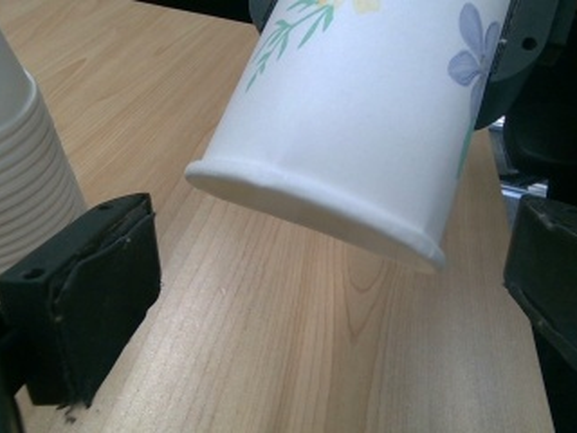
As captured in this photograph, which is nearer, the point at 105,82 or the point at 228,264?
the point at 228,264

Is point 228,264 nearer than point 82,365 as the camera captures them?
No

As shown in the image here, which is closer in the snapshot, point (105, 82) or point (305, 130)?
point (305, 130)

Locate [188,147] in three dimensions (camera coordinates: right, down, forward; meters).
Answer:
(-0.075, -0.052, 0.299)

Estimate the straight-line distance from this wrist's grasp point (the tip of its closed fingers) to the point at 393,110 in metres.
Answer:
0.049

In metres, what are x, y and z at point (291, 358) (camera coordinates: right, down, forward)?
(0.002, 0.070, 0.193)

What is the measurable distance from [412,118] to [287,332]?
15.7cm

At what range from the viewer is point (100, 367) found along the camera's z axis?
7.3 centimetres

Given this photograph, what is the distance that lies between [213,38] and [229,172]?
0.414 m

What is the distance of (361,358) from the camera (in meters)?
0.196

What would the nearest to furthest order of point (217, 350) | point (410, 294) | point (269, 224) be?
1. point (217, 350)
2. point (410, 294)
3. point (269, 224)

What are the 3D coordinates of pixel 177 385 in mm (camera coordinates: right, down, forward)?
(-50, 77, 181)

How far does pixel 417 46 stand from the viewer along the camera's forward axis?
0.069 m

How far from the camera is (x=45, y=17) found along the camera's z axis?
16.67 inches

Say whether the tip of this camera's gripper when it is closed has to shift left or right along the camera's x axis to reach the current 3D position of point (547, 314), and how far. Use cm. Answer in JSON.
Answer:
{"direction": "right", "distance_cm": 3.7}

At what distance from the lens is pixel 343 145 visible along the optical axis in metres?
0.064

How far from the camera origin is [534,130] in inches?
12.42

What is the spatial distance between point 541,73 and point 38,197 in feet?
1.264

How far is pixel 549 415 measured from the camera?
0.600 ft

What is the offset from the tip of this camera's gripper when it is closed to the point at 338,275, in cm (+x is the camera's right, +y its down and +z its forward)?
(1.4, 3.3, 11.9)

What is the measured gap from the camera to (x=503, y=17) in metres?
0.080

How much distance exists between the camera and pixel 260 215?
0.257 meters

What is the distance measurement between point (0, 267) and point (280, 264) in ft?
0.433

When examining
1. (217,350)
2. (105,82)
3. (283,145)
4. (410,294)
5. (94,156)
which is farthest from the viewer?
(105,82)

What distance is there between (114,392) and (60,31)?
0.383 meters

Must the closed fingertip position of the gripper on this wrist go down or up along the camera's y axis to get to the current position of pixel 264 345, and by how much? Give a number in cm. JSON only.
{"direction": "down", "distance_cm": 6.3}

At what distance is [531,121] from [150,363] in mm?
339
